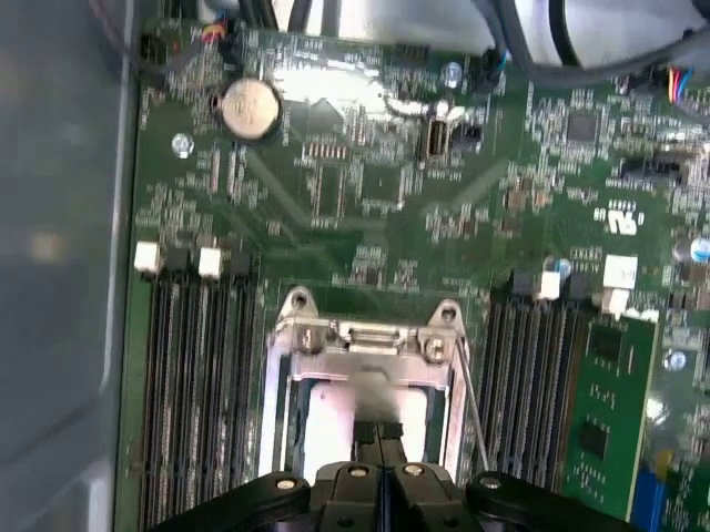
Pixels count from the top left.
Determine whether the coin battery seen at column 250, row 108 is positioned at a distance of less than 38 cm from the camera.
1: No
2: Yes
Answer: 2
Compute the depth of the green memory card seen at column 605, row 411 in camera coordinates.
1: 29.3 cm
2: 15.0 cm
3: 57.3 cm
4: 112.1 cm
Answer: 2
depth from camera for the silvery cpu cover seen at column 366, row 343
1: 30.3 cm
2: 15.9 cm
Answer: 2
What's the camera depth reading for the surface at column 301, row 63?
1: 15.8 cm
2: 7.4 cm
Answer: 1
When you look at this picture and think about how far things are from the camera, which would you say is nearer, the surface at column 585, row 36 or the surface at column 600, row 477?
1: the surface at column 600, row 477
2: the surface at column 585, row 36
Answer: 1
If I'm looking through this camera, how far away is the surface at column 220, row 320?
1: 27.9 cm
2: 15.9 cm
Answer: 2
